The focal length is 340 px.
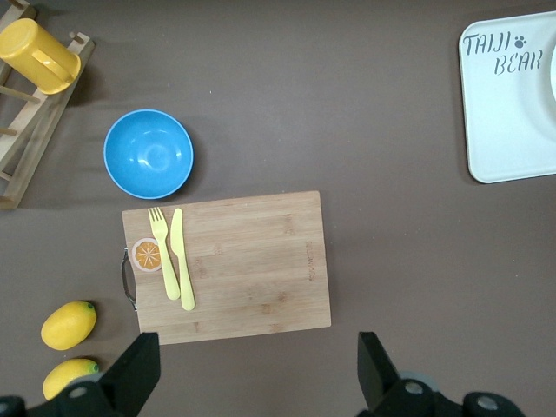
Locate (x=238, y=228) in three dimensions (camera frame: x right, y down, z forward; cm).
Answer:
(-7.0, 2.8, 55.9)

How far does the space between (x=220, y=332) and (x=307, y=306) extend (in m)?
0.16

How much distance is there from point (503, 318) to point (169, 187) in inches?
24.68

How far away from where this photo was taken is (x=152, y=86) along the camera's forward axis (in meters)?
0.55

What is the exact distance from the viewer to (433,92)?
1.846ft

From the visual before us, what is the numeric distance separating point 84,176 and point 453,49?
652 mm

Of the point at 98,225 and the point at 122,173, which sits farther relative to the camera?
the point at 98,225

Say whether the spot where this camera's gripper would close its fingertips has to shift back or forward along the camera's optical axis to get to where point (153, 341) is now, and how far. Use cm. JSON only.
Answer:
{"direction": "back", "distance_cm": 1.9}

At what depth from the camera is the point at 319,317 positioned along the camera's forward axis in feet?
1.89

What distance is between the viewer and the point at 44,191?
22.00 inches

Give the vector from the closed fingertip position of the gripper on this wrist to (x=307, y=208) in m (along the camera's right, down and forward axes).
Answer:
(0.055, -0.068, 0.395)

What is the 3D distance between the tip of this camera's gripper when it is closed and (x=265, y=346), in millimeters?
465

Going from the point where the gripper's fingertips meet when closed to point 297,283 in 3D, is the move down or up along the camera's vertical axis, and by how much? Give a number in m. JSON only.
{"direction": "down", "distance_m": 0.059}

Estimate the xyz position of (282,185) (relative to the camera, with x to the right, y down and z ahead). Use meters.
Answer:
(0.003, -0.045, 0.570)

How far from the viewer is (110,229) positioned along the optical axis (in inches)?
22.35

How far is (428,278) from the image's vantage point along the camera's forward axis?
59.3 cm

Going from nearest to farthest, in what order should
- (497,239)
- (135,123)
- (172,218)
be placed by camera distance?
(135,123) → (172,218) → (497,239)

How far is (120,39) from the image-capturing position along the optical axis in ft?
1.77

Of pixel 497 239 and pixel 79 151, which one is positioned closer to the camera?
pixel 79 151

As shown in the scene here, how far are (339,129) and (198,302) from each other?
37.5 centimetres

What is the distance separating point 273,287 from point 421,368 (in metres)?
0.32

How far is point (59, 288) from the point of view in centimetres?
57.5

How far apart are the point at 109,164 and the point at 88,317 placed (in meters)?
0.25

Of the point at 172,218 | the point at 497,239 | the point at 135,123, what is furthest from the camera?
the point at 497,239

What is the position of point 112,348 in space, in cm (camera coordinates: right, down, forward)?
(-29.6, 24.0, 58.7)

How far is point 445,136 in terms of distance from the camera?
1.870 ft
